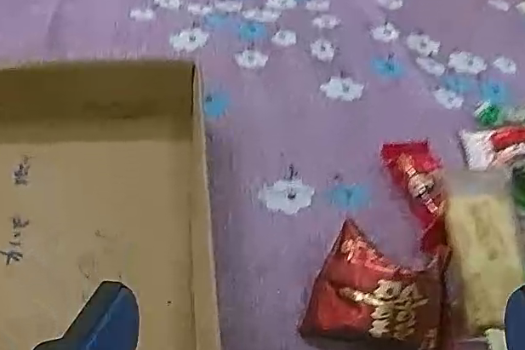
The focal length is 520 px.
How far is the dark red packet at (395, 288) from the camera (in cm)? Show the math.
True size ≈ 5.4 cm
Endpoints: (316, 277), (445, 296)
Size in the image = √((445 − 316)² + (296 − 277)²) = 130 px
Depth = focal length × true size ÷ size in the image = 520 × 5.4 ÷ 130 = 21.6 cm
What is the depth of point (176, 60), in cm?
27.2
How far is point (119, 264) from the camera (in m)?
0.218
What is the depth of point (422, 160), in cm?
27.6
